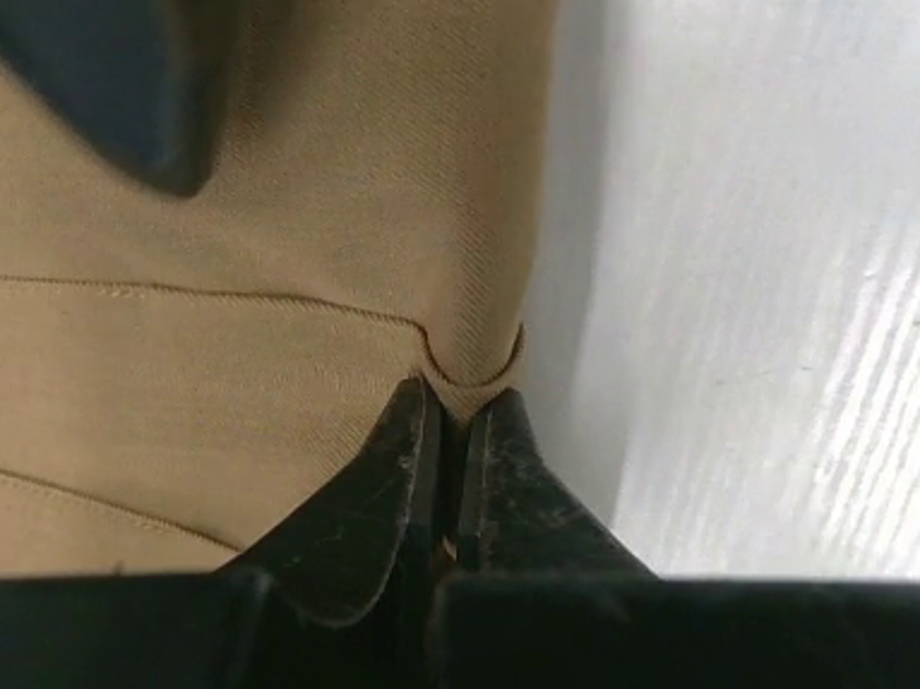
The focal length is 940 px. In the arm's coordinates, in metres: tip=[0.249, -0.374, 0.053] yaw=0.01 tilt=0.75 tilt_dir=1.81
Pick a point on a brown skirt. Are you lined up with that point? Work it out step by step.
Brown skirt: at (90, 310)
Where the gripper would land if lowered vertically: (507, 354)
Offset right in the image ≈ -0.076 m
Offset up in the image ≈ 0.010 m
Image right, in the arm's axes = (cos(yaw), sin(yaw)) = (cos(0.01), sin(0.01)) = (1.000, 0.010)
Image up, in the arm's axes = (-sin(yaw), cos(yaw)) = (-0.010, 1.000)
Move = offset right × image right + offset up × image up = -0.076 × (1.000, 0.010) + 0.010 × (-0.010, 1.000) = (-0.076, 0.009) m
Goal = tip + move = (0.249, -0.374) + (-0.076, 0.009) = (0.173, -0.365) m
Length of the move = √((-0.076)² + 0.009²) = 0.077 m
Lined up (within 0.02 m)? 0.077 ≥ 0.02, so no
